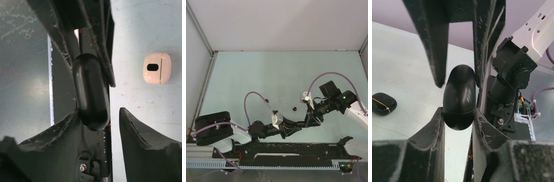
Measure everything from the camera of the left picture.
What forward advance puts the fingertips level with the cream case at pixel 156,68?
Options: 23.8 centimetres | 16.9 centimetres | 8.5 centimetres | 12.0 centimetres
12.0 centimetres
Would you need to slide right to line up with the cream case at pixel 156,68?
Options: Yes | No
Yes
